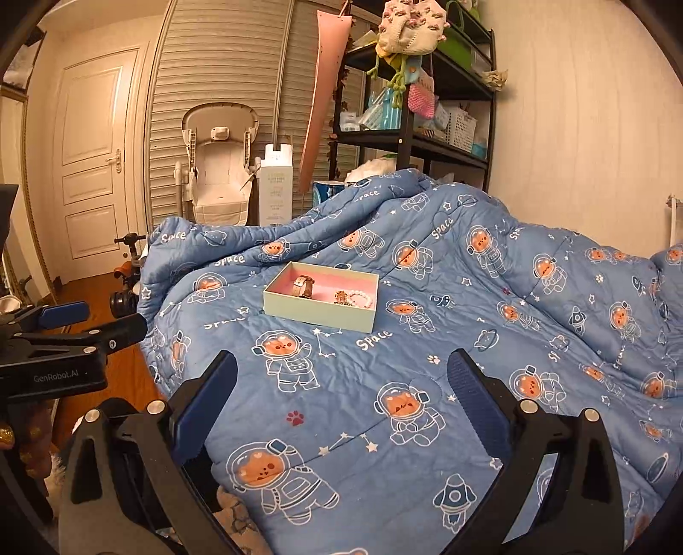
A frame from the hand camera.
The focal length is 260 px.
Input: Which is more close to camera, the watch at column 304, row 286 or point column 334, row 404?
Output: I'd say point column 334, row 404.
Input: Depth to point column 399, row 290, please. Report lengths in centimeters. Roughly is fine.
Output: Close to 60cm.
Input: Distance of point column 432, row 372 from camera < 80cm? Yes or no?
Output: yes
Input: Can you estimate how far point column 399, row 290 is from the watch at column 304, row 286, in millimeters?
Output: Close to 223mm.
